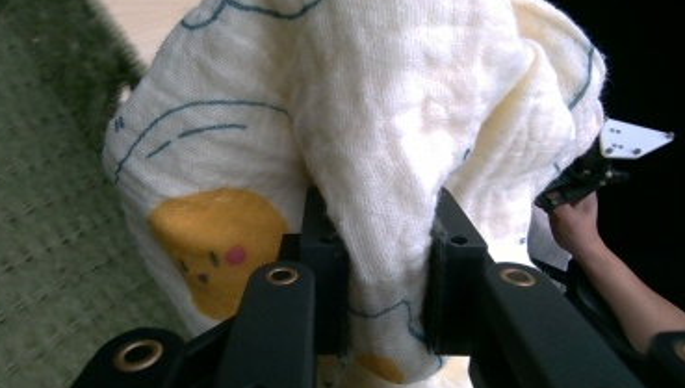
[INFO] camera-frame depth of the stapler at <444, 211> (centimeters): no stapler visible
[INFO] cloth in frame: yes
